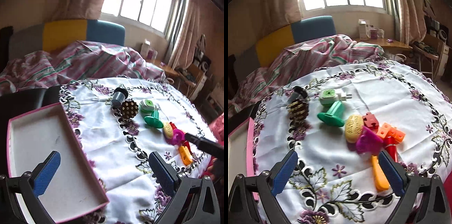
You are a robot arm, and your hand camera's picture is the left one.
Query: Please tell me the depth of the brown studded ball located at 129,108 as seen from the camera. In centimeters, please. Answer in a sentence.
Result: The depth is 34.7 centimeters.
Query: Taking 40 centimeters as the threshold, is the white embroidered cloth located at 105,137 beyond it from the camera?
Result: no
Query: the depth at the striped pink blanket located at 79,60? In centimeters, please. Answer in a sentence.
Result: The camera is 58.7 centimeters from the striped pink blanket located at 79,60.
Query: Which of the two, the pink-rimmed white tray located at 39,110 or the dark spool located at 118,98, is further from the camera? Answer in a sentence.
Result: The dark spool is more distant.
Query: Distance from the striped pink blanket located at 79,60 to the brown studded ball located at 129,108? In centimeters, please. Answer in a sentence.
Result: I'd say 47.1 centimeters.
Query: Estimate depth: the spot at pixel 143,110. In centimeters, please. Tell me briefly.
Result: 40.2 centimeters or so.
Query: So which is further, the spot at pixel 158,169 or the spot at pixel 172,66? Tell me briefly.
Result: The spot at pixel 172,66, I'd say.
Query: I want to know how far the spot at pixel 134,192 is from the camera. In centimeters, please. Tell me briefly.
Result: Estimated at 18.6 centimeters.
